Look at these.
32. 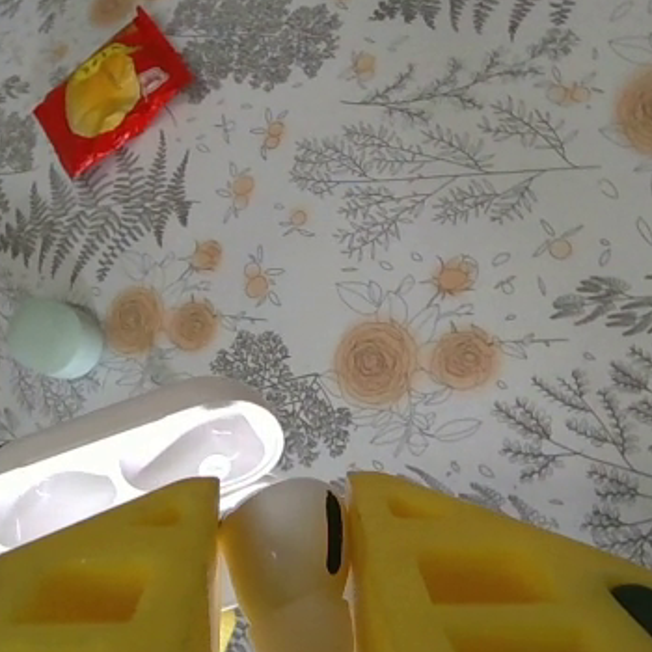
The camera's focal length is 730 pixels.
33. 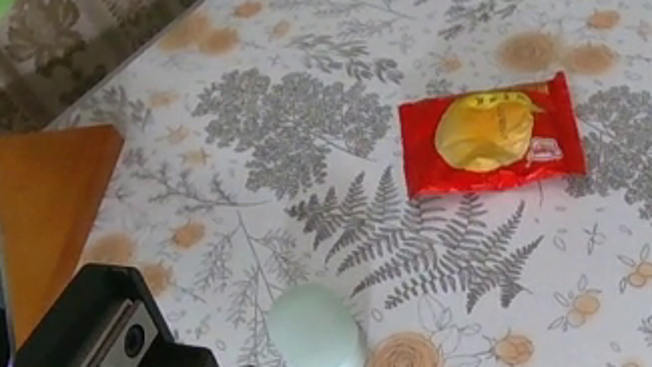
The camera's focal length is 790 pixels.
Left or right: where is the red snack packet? Right
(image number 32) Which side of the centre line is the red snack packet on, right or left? Left
